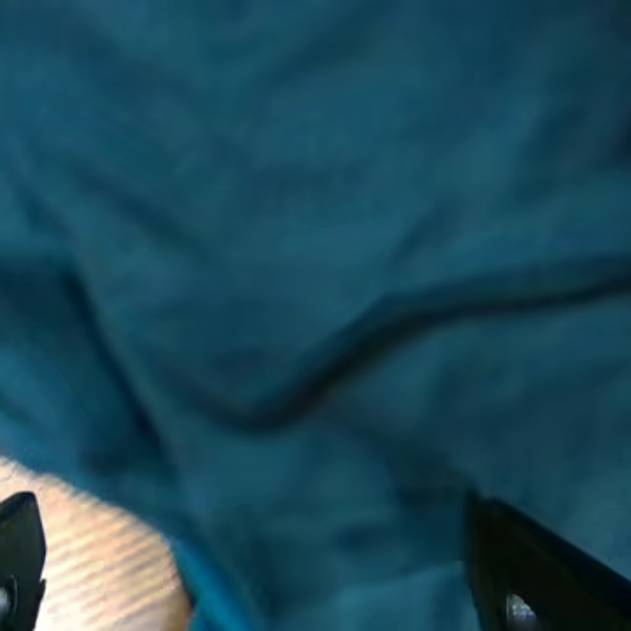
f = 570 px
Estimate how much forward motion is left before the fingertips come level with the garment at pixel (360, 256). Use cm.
2.5 centimeters.
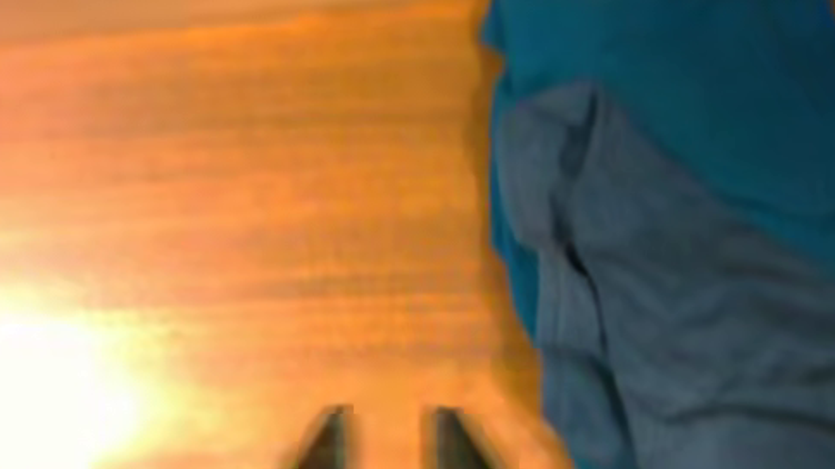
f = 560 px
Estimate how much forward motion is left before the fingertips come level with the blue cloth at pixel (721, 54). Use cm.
32.6 centimeters.
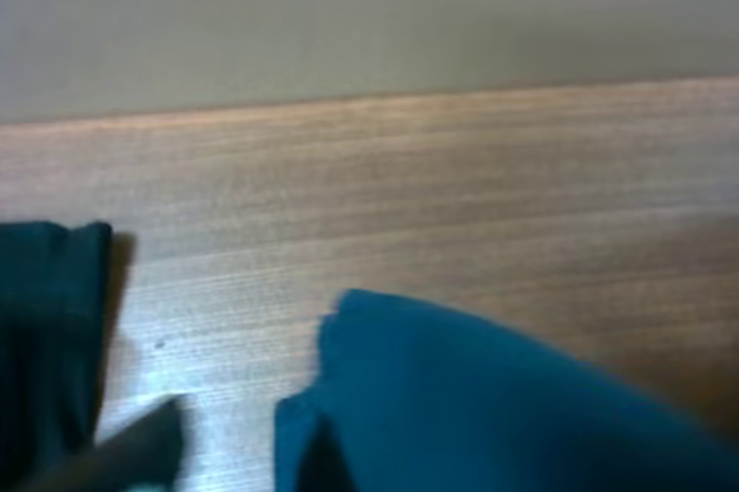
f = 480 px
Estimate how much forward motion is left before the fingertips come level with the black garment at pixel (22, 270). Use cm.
14.9 centimeters.
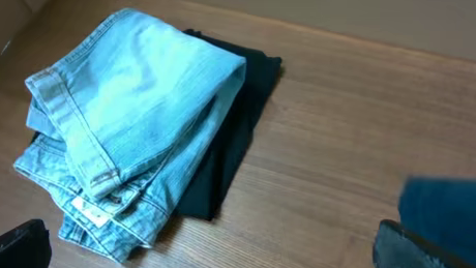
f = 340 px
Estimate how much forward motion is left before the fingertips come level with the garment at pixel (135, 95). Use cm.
32.2 centimeters.
